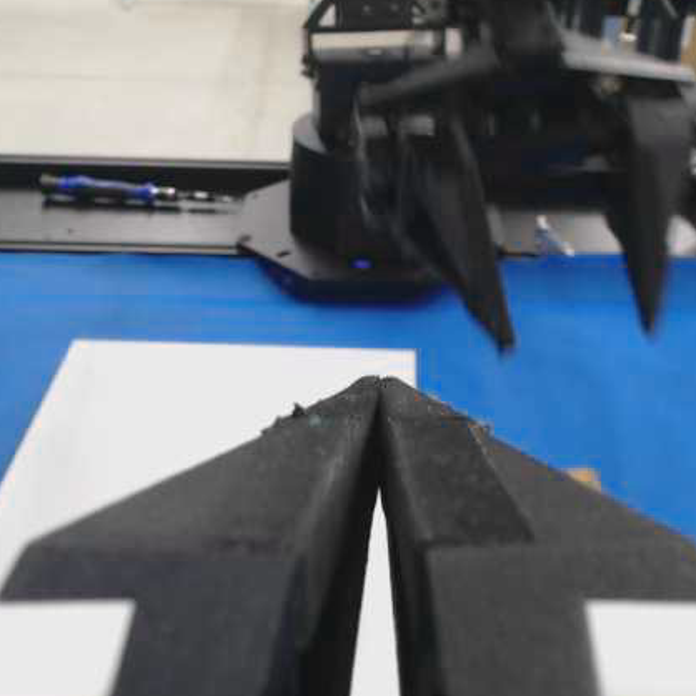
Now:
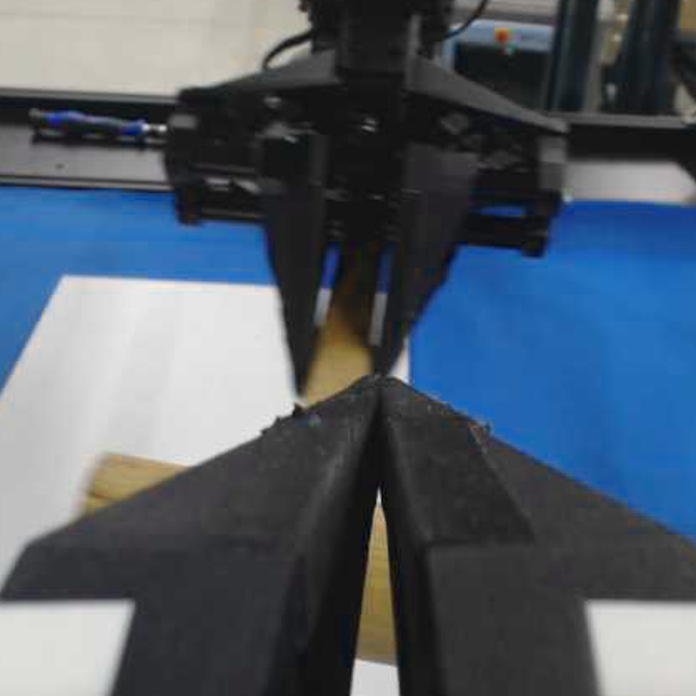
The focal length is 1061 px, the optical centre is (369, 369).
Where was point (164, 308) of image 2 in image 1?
[173, 371]
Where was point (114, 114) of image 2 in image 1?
[123, 177]
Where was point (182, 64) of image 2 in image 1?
[190, 124]
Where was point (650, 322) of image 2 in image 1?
[655, 374]
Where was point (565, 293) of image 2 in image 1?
[570, 347]
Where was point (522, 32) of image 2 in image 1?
hidden
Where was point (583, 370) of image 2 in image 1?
[590, 424]
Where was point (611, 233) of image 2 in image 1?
[615, 286]
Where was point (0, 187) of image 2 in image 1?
[12, 253]
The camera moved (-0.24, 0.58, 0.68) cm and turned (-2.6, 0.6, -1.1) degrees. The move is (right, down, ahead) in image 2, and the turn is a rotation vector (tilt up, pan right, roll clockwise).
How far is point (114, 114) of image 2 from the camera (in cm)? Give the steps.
Same point in image 1: (123, 177)
Lens distortion: small
With the camera's turn undone = (123, 177) rotated by (2.6, -0.6, 1.1) degrees = (113, 121)
Parallax in y = 121 - 114 = 7 px, too small to triangulate
Estimated depth: about 93.2 cm
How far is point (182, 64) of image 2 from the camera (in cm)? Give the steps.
Same point in image 1: (190, 124)
Lens distortion: small
With the camera's turn undone = (190, 124) rotated by (2.6, -0.6, 1.1) degrees = (182, 69)
Parallax in y = 69 - 64 = 5 px, too small to triangulate
Estimated depth: about 282.8 cm
